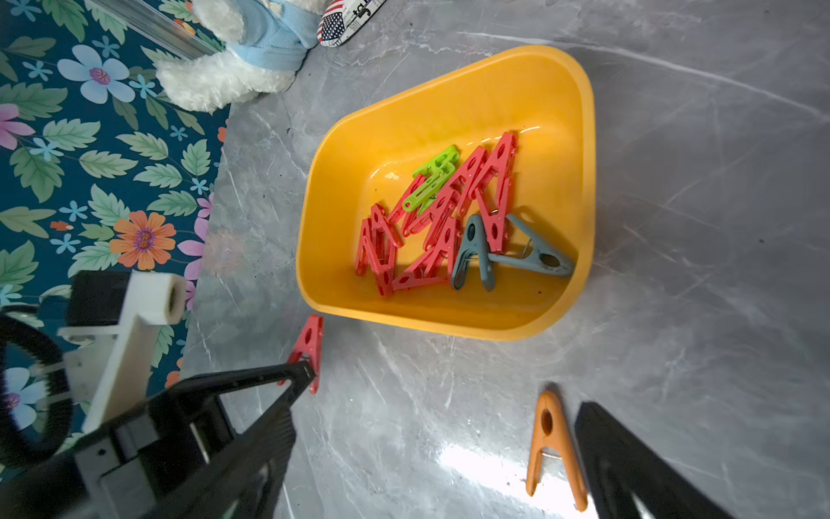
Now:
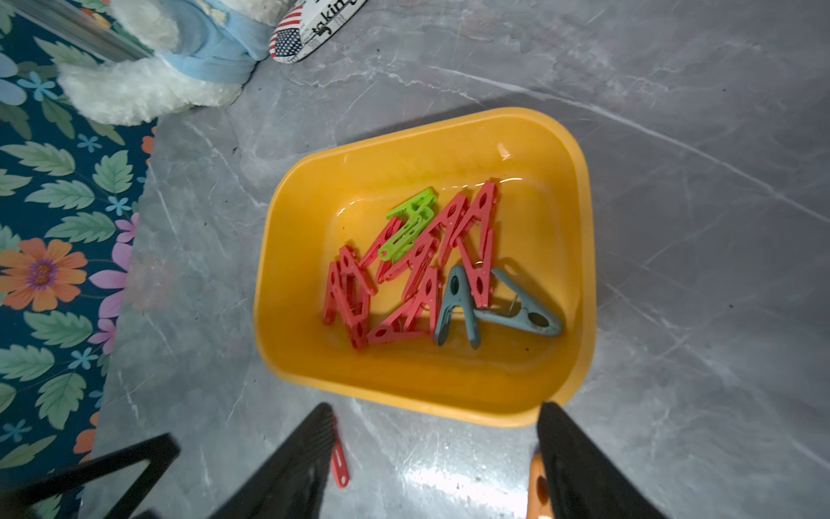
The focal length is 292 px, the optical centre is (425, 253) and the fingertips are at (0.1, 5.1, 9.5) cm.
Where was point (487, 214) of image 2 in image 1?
[504, 164]
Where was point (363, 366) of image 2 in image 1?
[388, 307]
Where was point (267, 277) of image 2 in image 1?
[308, 231]
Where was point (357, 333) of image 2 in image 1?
[383, 281]
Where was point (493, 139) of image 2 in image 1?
[509, 85]
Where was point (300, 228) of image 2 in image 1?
[337, 189]
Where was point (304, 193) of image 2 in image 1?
[341, 156]
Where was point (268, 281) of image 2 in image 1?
[308, 235]
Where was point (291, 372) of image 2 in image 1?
[324, 304]
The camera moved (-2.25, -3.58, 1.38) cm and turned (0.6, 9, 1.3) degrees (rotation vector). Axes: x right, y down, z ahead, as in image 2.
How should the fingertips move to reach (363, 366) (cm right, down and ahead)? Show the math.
Same point in image 1: (388, 307)
Lens distortion: small
Without the rotation = (388, 307) rotated by (-0.6, -9, -1.3) degrees = (341, 313)
Shift in y = 313 - 366 = -53 px
Pixels from centre = 313 - 253 = 60 px
Depth = (focal length * move down - pixels from centre * move ahead) / shift = (292 * (-3.58) - 60 * 1.38) / (-53) = (-1045.36 - 82.8) / (-53) = -1128.16 / (-53) = 21.3 cm
Right of the camera: about -4.5 cm
Down from the camera: about 7.8 cm
Offset = (right, down, depth) - fingertips = (-4.5, 7.8, 21.3) - (0.1, 5.1, 9.5) = (-4.6, 2.7, 11.8) cm
Is that point where the fingertips would close? no
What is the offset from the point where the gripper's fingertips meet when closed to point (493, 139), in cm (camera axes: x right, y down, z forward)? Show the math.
Same point in image 1: (509, 85)
Lens distortion: small, but non-square pixels can throw off triangulation
Depth: about 19.3 cm
Right of the camera: about 4.5 cm
Down from the camera: about -7.0 cm
Offset = (right, down, depth) - fingertips = (4.5, -7.0, 19.3) - (0.1, 5.1, 9.5) = (4.4, -12.1, 9.8) cm
Is that point where the fingertips would close? no
